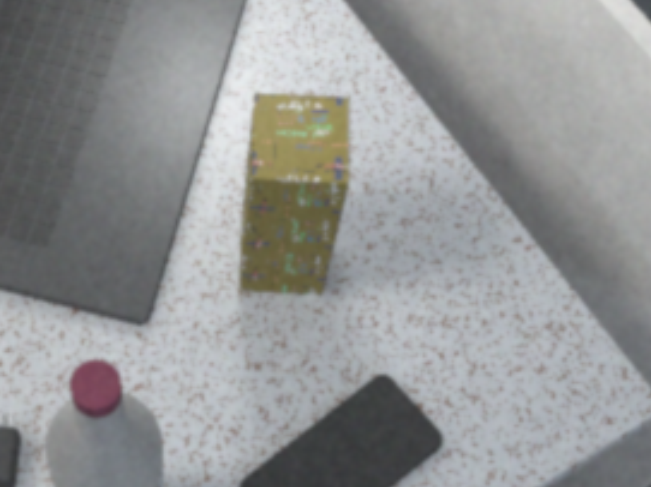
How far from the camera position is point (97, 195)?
118.2cm

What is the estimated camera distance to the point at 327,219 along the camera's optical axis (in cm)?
105.1

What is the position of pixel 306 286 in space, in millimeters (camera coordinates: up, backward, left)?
(-35, -1159, 16)

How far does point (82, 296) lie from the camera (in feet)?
3.745

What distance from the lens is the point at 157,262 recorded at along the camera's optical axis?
116.1cm

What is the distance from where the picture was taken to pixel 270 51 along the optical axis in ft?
4.178

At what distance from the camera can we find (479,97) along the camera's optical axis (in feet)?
4.657

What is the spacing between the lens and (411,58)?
1.503 metres

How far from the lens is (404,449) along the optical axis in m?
1.118

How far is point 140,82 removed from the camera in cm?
123.3
